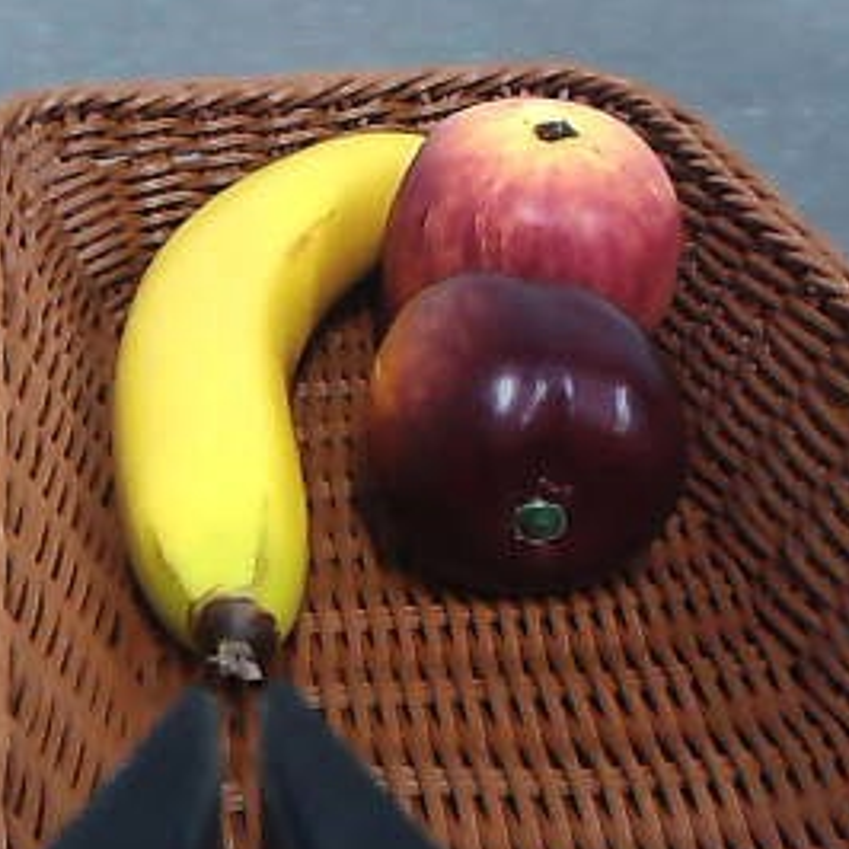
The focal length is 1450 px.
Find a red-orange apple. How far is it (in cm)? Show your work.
Location: (547, 189)
Edges: (396, 200), (680, 217)
Span in the image = √((680 − 396)² + (217 − 200)²) = 285 px
Physical span ≈ 6.5 cm
Distance from the camera = focal length × physical span / span in the image = 1450 × 6.5 / 285 = 33.1 cm
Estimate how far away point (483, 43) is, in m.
0.622
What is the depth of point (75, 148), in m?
0.396
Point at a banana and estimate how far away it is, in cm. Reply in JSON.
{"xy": [234, 292], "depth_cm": 33.0}
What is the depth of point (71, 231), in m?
0.391
